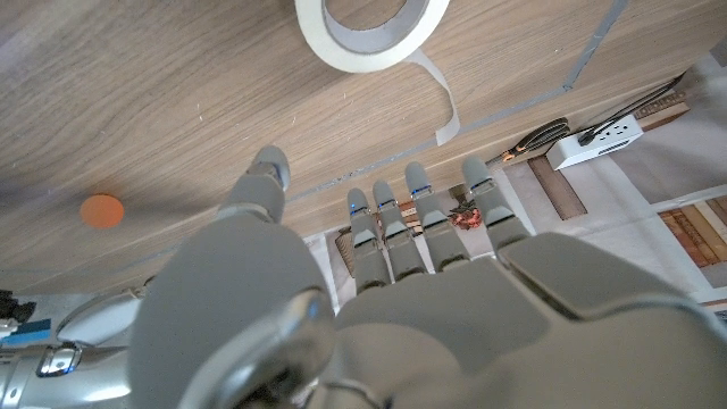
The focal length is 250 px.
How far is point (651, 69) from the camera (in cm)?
39.1
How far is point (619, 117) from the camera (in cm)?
45.9
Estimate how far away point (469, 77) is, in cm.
31.2
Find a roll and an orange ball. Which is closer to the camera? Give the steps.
Roll: at (373, 26), depth ~ 22.0 cm
Orange ball: at (101, 210), depth ~ 34.8 cm
Comparison: 22.0 < 34.8
Closer to the camera: roll
